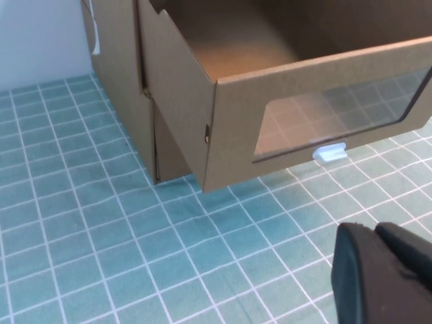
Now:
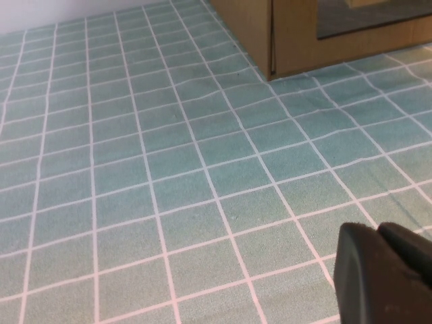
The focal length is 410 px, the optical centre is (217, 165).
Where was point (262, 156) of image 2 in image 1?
[150, 265]
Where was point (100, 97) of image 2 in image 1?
[5, 202]
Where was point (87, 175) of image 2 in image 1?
[3, 292]
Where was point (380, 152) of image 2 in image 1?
[233, 259]
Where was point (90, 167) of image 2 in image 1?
[5, 284]
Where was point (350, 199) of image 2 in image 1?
[211, 304]
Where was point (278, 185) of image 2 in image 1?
[161, 293]
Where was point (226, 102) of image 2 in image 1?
[120, 209]
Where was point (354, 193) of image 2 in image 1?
[214, 298]
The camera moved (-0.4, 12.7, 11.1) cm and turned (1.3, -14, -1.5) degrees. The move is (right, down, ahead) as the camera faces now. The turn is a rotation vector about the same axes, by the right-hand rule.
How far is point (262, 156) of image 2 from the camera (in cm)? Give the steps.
Match in image 1: (150, 265)
Lens distortion: small
With the camera's turn undone = (150, 265) rotated by (-1.3, 14, 1.5) degrees = (248, 273)
Disparity in y = 273 - 156 = 117 px
Pixels from centre = 273 - 165 = 108 px
Depth = (focal length * move down - pixels from centre * move ahead) / disparity = (410 * 12.7 - 108 * 11.1) / 117 = (5207 - 1198.8) / 117 = 4008.2 / 117 = 34.3 cm
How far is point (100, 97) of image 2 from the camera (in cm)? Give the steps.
Match in image 1: (5, 202)
Lens distortion: small
With the camera's turn undone = (5, 202) rotated by (-1.3, 14, 1.5) degrees = (119, 204)
Disparity in y = 204 - 97 = 107 px
Pixels from centre = 204 - 165 = 39 px
Depth = (focal length * move down - pixels from centre * move ahead) / disparity = (410 * 12.7 - 39 * 11.1) / 107 = (5207 - 432.9) / 107 = 4774.1 / 107 = 44.6 cm
